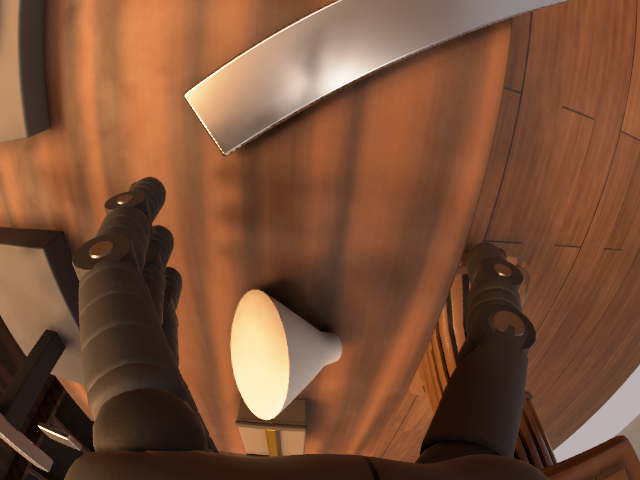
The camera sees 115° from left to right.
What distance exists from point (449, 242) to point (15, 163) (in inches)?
11.52

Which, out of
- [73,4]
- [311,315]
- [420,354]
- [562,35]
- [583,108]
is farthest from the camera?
[583,108]

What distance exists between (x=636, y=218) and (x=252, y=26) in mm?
1740

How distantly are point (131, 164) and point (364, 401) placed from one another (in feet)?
0.861

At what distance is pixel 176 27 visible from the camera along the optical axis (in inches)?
4.62

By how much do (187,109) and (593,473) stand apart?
725 millimetres

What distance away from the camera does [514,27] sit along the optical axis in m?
0.659

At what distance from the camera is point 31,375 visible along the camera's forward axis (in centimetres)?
15.0

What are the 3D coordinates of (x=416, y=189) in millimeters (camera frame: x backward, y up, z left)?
(-162, 27, -51)

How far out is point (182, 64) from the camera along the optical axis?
0.127m

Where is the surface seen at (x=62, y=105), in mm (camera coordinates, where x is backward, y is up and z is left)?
(-130, 77, 148)

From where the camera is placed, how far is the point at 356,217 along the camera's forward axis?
0.170 metres

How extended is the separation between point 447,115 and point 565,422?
3507mm

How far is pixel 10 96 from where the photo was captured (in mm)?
103

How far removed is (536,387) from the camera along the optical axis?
159.4 centimetres

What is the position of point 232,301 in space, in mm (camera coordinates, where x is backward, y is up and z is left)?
(-200, -40, 57)

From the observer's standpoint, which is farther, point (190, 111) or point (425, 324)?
point (425, 324)

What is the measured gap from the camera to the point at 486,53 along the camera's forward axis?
12.4 centimetres

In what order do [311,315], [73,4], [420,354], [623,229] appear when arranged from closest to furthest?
1. [73,4]
2. [311,315]
3. [420,354]
4. [623,229]

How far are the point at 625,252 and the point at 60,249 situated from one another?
1916mm

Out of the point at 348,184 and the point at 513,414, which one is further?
the point at 348,184

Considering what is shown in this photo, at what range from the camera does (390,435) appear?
5.750 feet

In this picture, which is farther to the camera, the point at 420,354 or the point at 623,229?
the point at 623,229
